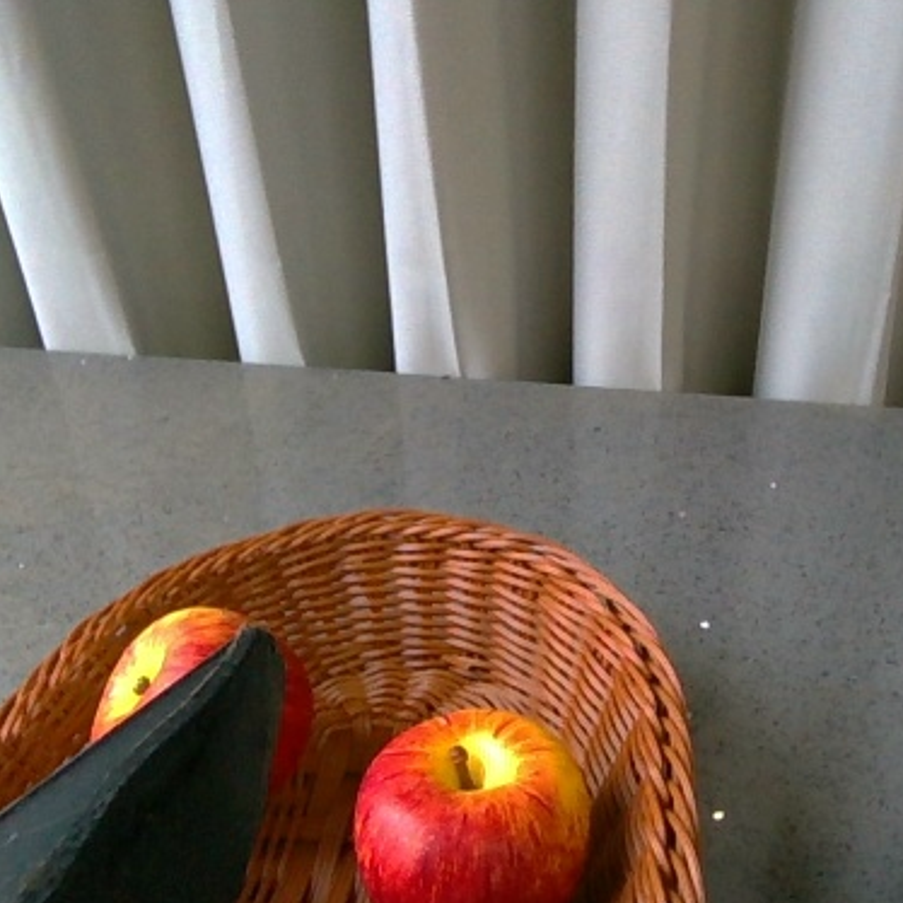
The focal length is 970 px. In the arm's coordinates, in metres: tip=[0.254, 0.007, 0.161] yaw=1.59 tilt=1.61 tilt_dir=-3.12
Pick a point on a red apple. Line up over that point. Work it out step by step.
Red apple: at (472, 802)
Where the gripper would land: below the image
Gap right in the image ≈ -0.035 m
Gap up in the image ≈ 0.121 m
Image right, in the arm's axes = (cos(yaw), sin(yaw)) = (cos(1.59), sin(1.59)) = (-0.019, 1.000)
Image up, in the arm's axes = (-sin(yaw), cos(yaw)) = (-1.000, -0.019)
Move = gap right × image right + gap up × image up = -0.035 × (-0.019, 1.000) + 0.121 × (-1.000, -0.019) = (-0.120, -0.037) m
Target = tip + move = (0.254, 0.007) + (-0.120, -0.037) = (0.134, -0.030) m
Length of the move = √((-0.120)² + (-0.037)²) = 0.126 m
Already lined up (within 0.02 m)? 0.126 ≥ 0.02, so no
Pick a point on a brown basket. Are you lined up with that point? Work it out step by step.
Brown basket: at (418, 614)
Where the gripper would land: below the image
Gap right in the image ≈ -0.073 m
Gap up in the image ≈ 0.268 m
Image right, in the arm's axes = (cos(yaw), sin(yaw)) = (cos(1.59), sin(1.59)) = (-0.019, 1.000)
Image up, in the arm's axes = (-sin(yaw), cos(yaw)) = (-1.000, -0.019)
Move = gap right × image right + gap up × image up = -0.073 × (-0.019, 1.000) + 0.268 × (-1.000, -0.019) = (-0.267, -0.078) m
Target = tip + move = (0.254, 0.007) + (-0.267, -0.078) = (-0.013, -0.071) m
Length of the move = √((-0.267)² + (-0.078)²) = 0.278 m
Lined up (within 0.02 m)? 0.278 ≥ 0.02, so no
